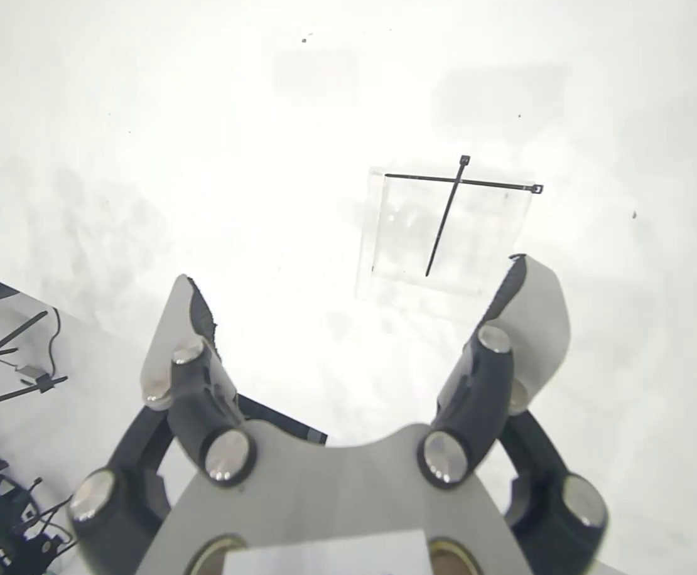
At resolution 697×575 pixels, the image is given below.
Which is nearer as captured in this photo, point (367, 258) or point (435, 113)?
point (435, 113)

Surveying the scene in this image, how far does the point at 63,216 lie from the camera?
0.338 metres

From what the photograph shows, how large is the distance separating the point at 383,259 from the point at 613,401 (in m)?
0.199

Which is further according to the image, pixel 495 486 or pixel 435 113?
pixel 495 486

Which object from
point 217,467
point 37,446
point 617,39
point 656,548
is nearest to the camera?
point 217,467

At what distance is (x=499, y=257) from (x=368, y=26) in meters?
0.182

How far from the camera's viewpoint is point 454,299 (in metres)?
0.227

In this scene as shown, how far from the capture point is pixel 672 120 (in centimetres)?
14.8

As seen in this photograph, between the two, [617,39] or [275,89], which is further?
[275,89]

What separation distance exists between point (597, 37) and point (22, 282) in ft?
2.312

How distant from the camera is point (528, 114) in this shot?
0.165 metres

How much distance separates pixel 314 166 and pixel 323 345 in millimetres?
166

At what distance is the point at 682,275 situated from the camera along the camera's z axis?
176 mm

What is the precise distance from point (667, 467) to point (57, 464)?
4217 millimetres

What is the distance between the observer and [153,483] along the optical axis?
7.2 cm

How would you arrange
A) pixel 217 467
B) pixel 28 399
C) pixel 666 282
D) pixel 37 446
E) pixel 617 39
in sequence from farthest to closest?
pixel 37 446 → pixel 28 399 → pixel 666 282 → pixel 617 39 → pixel 217 467

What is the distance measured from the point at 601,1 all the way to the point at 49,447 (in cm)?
417.1

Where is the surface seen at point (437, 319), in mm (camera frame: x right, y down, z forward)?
(76, 23, 237)

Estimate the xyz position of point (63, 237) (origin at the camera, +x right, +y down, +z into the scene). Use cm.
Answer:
(-36.8, -6.7, 35.5)

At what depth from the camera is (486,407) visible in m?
0.066

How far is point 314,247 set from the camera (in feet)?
0.808

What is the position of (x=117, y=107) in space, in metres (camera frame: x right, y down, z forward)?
(-0.223, -0.176, 0.254)

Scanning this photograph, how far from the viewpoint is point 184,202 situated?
27.3 centimetres
